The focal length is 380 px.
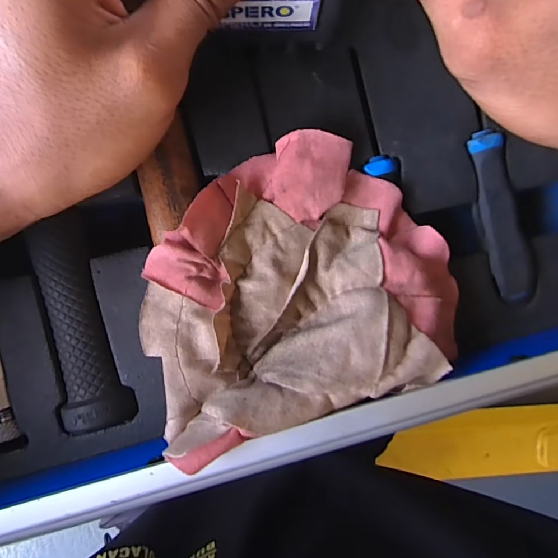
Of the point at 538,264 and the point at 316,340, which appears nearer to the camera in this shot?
the point at 316,340

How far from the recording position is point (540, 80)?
0.377 ft

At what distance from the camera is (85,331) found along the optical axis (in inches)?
7.55

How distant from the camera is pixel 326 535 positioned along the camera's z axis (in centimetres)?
26.9

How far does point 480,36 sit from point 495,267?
0.134 meters

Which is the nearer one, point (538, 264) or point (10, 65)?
point (10, 65)

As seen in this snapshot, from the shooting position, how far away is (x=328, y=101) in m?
0.201

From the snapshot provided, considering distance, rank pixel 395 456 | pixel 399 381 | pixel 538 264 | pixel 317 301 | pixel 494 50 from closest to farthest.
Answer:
1. pixel 494 50
2. pixel 399 381
3. pixel 317 301
4. pixel 538 264
5. pixel 395 456

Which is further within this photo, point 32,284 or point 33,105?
point 32,284

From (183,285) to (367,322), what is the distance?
89 millimetres

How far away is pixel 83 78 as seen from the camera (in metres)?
0.124

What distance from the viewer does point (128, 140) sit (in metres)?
0.140

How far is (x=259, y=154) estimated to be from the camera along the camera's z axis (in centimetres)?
19.7

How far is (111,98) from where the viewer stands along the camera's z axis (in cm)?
12.9

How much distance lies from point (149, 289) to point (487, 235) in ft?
0.609

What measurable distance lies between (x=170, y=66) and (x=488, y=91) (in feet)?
0.357

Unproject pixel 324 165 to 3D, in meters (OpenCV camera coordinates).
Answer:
(0.023, -0.057, 0.192)

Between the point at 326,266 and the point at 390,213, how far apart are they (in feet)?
0.143

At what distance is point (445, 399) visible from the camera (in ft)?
0.575

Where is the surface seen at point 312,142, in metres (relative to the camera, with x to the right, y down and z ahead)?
(0.017, -0.068, 0.189)

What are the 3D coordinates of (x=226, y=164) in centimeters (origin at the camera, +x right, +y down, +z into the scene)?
(-2.7, -5.9, 19.6)

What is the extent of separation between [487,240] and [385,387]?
10.7 centimetres

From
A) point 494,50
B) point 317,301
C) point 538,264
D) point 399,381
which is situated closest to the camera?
point 494,50
